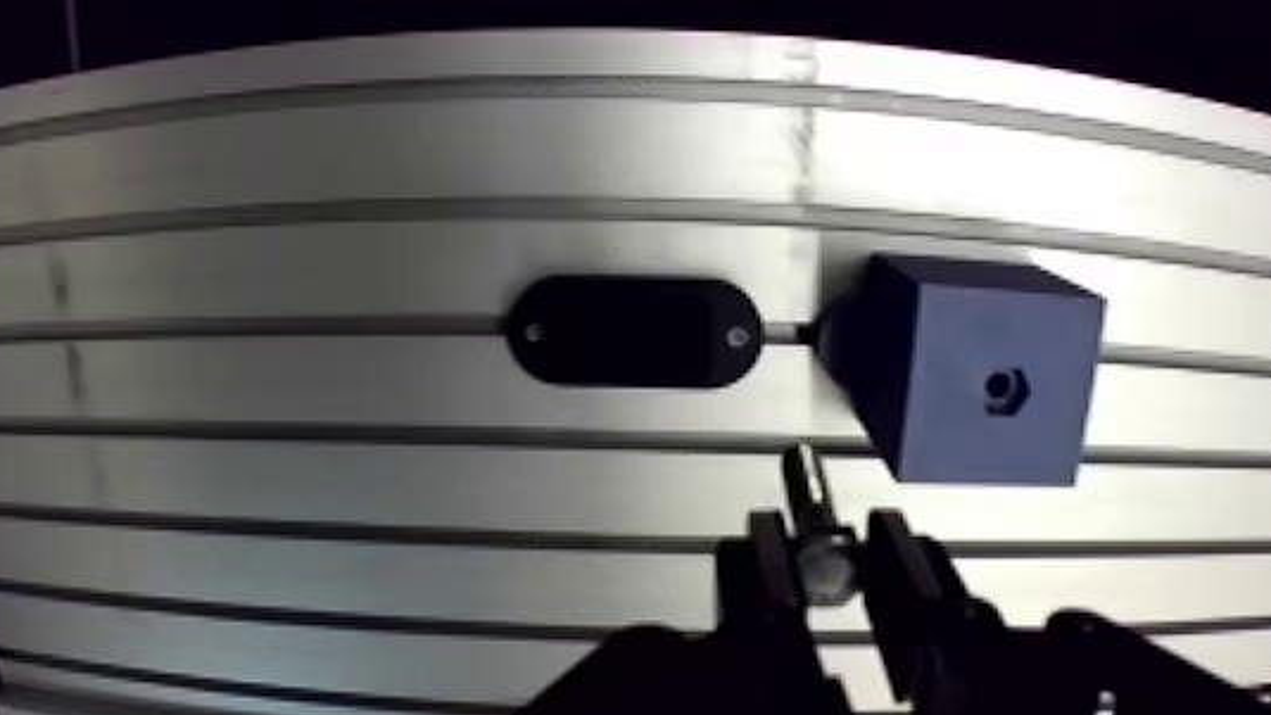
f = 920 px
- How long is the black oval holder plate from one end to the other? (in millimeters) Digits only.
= 104
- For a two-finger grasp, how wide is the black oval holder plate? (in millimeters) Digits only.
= 43
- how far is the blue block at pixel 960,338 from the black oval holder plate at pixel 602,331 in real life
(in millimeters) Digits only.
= 140
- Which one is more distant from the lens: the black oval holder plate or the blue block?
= black oval holder plate
